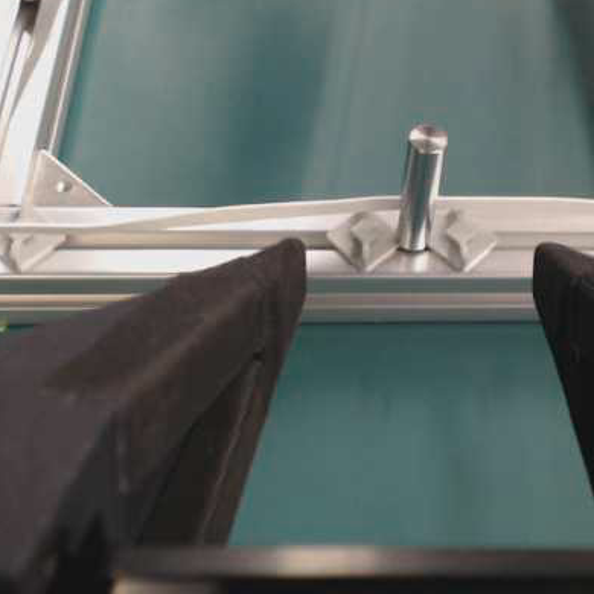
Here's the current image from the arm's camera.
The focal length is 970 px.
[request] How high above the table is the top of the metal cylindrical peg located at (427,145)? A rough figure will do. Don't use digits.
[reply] Three inches
